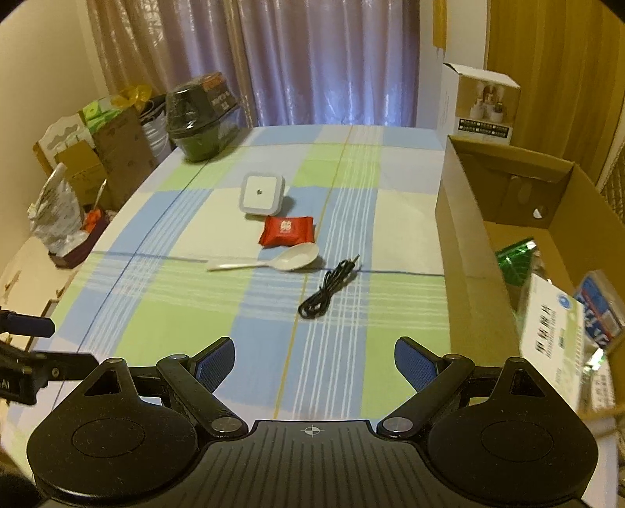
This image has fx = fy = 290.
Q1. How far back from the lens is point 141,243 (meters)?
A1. I'd estimate 0.426m.

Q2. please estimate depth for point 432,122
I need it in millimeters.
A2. Close to 1019mm.

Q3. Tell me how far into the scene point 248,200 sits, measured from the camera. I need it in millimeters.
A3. Point 248,200 sits about 417mm away.

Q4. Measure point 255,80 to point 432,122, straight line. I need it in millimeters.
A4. roughly 893mm

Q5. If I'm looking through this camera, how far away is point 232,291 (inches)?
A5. Somewhere near 13.6in.

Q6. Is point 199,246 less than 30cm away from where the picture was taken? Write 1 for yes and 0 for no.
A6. 0

